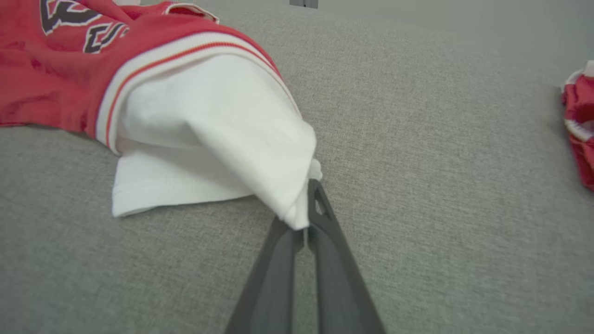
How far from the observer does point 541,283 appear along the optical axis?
0.103 metres

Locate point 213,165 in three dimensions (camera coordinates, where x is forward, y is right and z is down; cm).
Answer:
(11.7, -4.3, 0.0)

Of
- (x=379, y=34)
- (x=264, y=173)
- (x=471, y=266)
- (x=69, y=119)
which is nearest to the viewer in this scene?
(x=264, y=173)

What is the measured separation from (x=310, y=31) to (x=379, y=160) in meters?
0.181

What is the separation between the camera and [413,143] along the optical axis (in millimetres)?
148

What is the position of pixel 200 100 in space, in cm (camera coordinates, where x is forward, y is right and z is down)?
(8.5, -3.6, -2.4)

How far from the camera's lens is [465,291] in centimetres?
10.1

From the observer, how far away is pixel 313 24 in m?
0.262

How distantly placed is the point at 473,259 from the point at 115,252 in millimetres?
172

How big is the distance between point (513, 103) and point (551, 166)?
66 mm

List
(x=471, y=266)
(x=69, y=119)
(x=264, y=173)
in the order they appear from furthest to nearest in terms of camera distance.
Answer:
(x=69, y=119), (x=471, y=266), (x=264, y=173)

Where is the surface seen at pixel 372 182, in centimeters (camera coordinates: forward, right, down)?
(12.9, 4.3, 0.9)

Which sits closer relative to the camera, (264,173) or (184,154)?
(264,173)

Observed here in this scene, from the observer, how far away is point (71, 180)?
0.415 feet

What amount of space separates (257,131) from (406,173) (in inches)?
3.69

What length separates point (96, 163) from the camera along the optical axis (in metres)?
0.133

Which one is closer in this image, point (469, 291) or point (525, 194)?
point (469, 291)

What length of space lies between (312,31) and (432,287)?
0.251 metres

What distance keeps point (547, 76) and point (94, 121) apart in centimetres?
38.4

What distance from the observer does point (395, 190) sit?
0.127 meters

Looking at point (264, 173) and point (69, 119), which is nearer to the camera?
point (264, 173)

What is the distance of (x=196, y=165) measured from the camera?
0.393 feet

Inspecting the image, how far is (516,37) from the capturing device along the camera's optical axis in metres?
0.491
